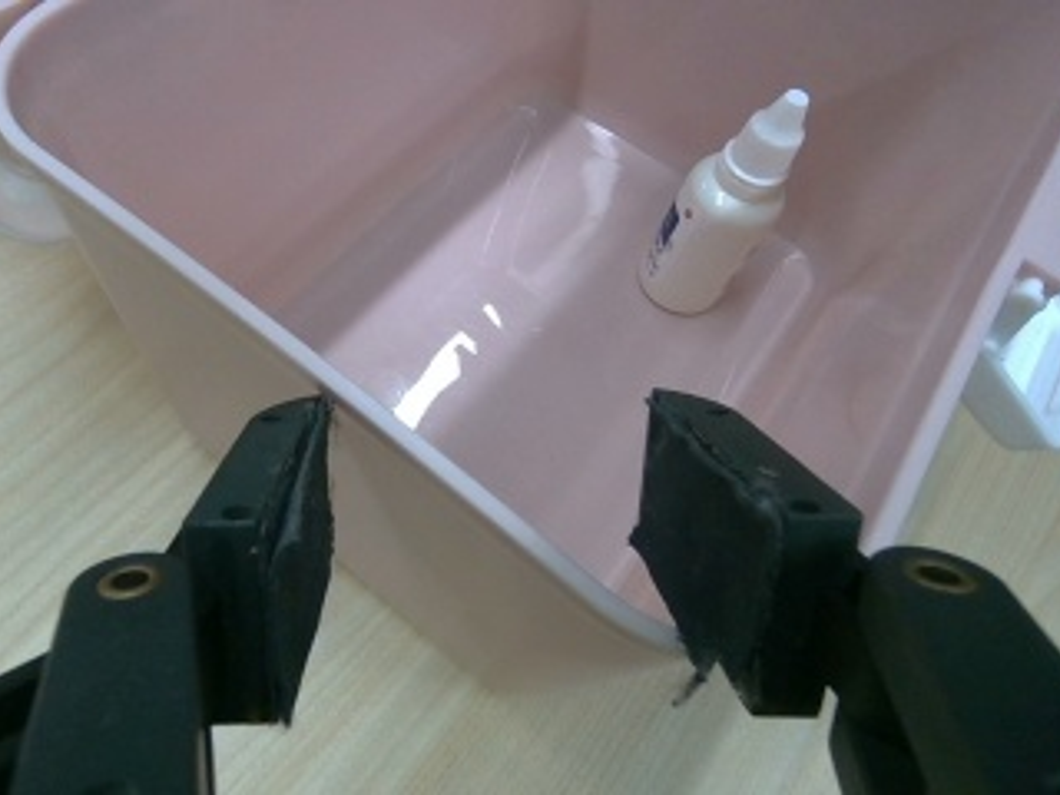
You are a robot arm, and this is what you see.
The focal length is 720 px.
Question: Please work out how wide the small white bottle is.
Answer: Close to 1.1in.

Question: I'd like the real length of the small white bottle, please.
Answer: 3.1in or so.

